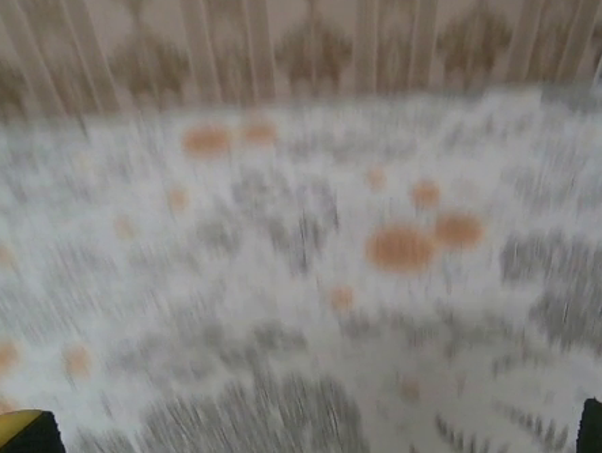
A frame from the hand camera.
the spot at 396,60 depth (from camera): 46.9 cm
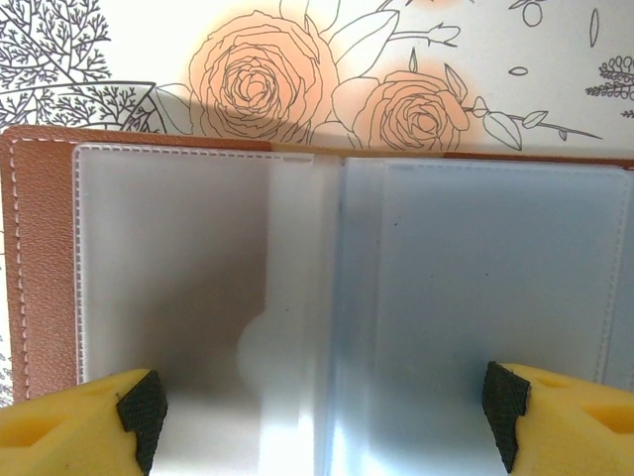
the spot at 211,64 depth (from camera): 10.3 cm
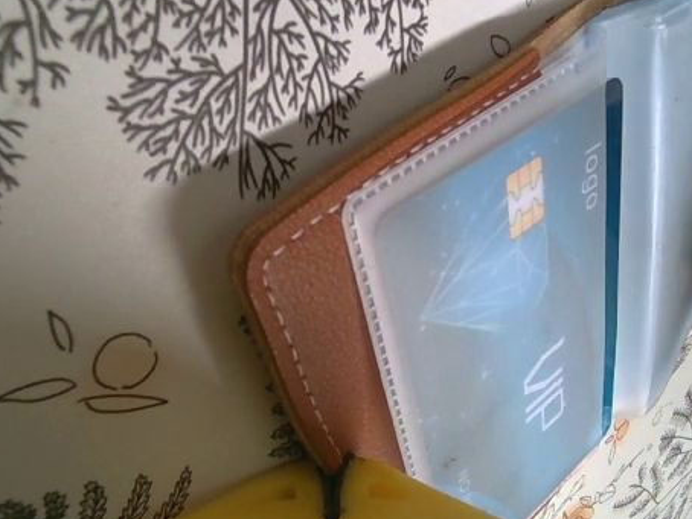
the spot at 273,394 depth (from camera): 8.2 cm
